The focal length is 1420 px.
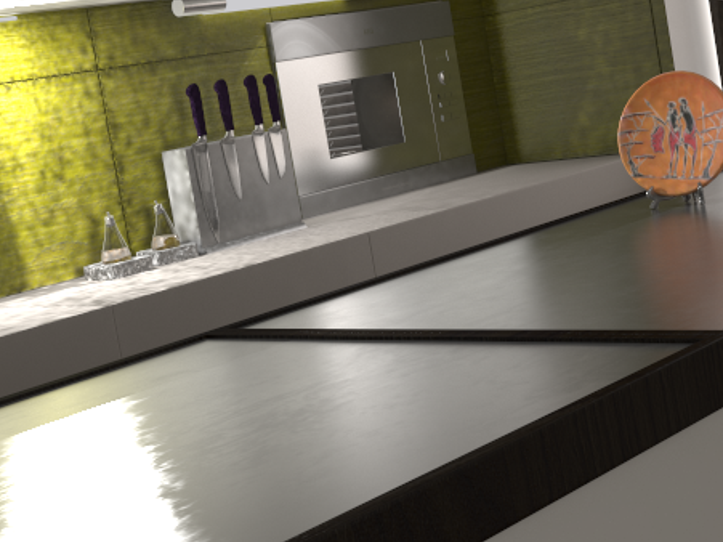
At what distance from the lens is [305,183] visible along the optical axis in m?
3.35

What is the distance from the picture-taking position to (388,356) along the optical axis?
134 centimetres

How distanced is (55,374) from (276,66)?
1216 mm

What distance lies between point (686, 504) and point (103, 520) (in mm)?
458

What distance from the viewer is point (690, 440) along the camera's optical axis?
1132 millimetres

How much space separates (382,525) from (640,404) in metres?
0.29

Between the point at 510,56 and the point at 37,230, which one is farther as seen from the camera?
the point at 510,56

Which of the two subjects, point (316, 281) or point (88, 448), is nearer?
point (88, 448)

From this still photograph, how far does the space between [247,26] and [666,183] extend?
1433 mm

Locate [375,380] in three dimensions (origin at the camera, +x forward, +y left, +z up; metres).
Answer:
(1.24, -0.01, -0.09)

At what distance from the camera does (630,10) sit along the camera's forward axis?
3558mm

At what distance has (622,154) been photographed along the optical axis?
83.4 inches

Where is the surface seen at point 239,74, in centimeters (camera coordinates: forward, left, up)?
(322, 28, 45)

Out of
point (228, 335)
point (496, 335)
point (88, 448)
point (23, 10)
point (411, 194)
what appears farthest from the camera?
point (411, 194)

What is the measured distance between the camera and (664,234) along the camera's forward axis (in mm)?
1813

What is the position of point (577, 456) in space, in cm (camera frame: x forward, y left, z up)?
(102, -15, -13)

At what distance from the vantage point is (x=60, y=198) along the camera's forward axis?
286 centimetres

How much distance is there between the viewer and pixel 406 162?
360cm

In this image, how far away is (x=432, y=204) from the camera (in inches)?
125

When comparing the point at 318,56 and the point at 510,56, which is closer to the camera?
the point at 318,56

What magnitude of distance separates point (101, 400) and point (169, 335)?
1118 millimetres

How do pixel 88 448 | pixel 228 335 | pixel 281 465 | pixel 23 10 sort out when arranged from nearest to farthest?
pixel 281 465
pixel 88 448
pixel 228 335
pixel 23 10

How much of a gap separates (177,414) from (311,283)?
149cm
